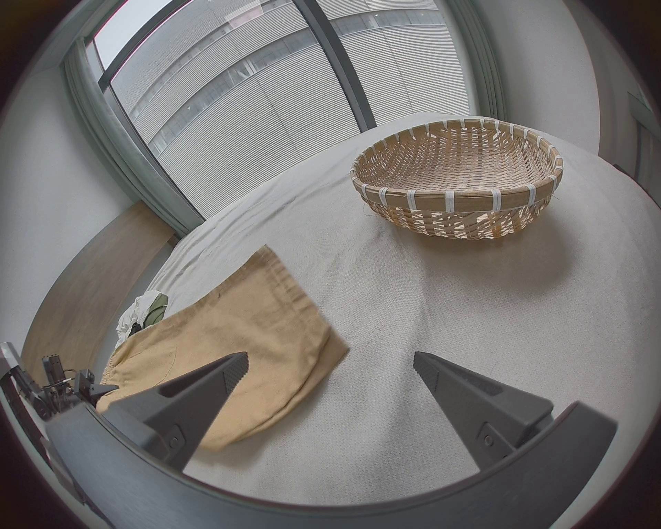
Compute the depth of the point at x=345, y=376 in camera coordinates.
about 13.6 cm
Relative to the camera, is the point at x=287, y=253 farther off than the point at x=209, y=246?
nope
What depth does the camera see the point at x=291, y=334 at?
about 19.1 cm
